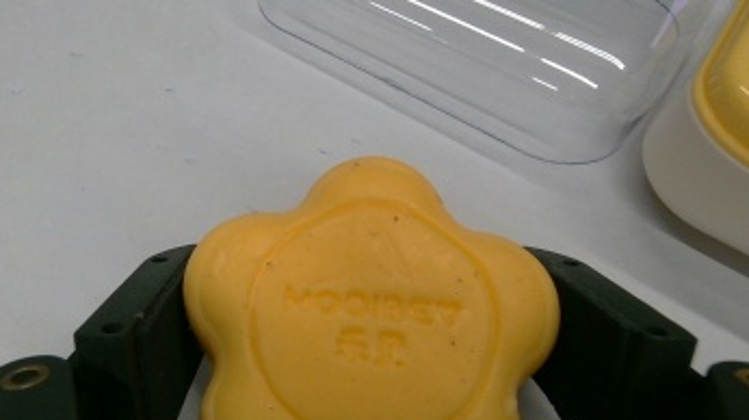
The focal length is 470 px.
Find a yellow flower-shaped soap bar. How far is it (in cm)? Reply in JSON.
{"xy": [373, 312], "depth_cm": 6.5}
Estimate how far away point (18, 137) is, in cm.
13.4
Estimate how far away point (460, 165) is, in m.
0.130
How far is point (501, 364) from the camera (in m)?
0.064
